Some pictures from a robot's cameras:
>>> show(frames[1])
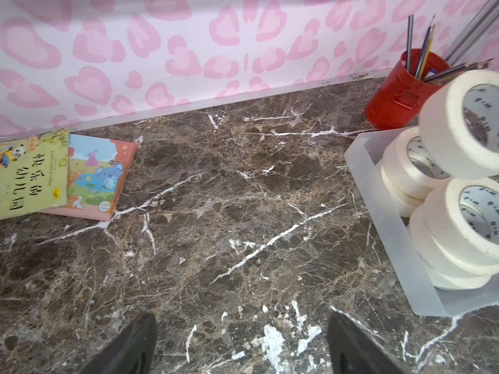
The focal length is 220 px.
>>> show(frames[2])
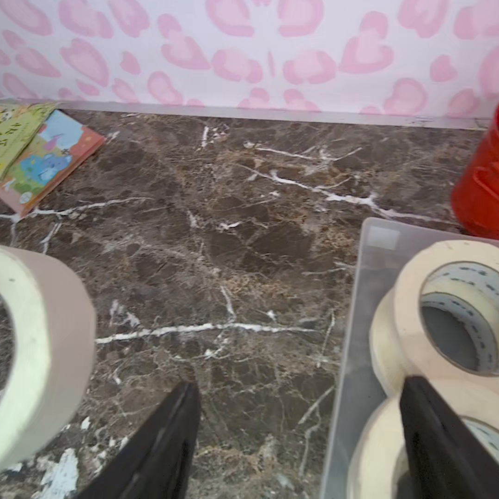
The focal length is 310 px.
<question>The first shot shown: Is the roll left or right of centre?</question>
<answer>right</answer>
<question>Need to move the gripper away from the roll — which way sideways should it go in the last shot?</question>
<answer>left</answer>
